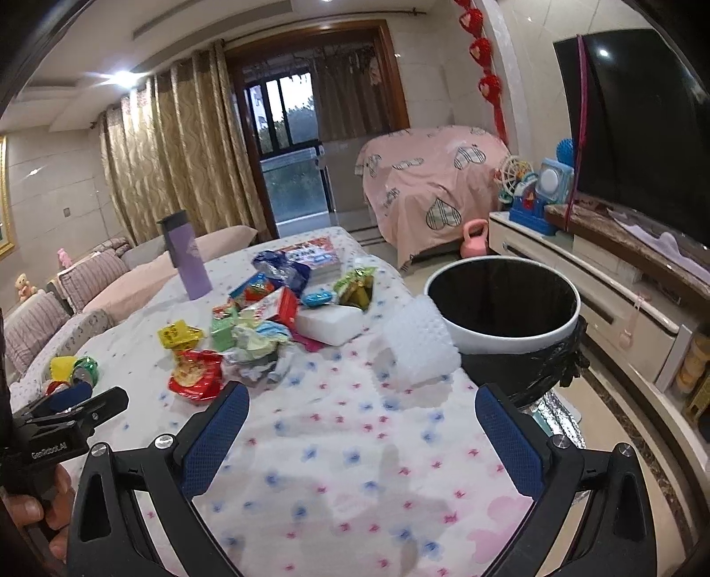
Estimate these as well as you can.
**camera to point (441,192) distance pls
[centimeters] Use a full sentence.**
The z-distance from the camera to point (441,192) is 140 cm.

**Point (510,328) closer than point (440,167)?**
yes

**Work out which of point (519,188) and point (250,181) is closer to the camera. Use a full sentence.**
When point (519,188) and point (250,181) are compared by distance to the camera, the closer is point (519,188).

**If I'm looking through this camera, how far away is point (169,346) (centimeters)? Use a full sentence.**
From the viewpoint of this photo, point (169,346) is 32 cm away.

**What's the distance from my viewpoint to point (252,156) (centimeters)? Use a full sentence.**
Point (252,156) sits 210 cm from the camera.

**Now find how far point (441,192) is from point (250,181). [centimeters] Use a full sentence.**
Point (250,181) and point (441,192) are 165 cm apart.

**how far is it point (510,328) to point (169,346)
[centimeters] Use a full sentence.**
Taking depth into account, point (510,328) and point (169,346) are 53 cm apart.

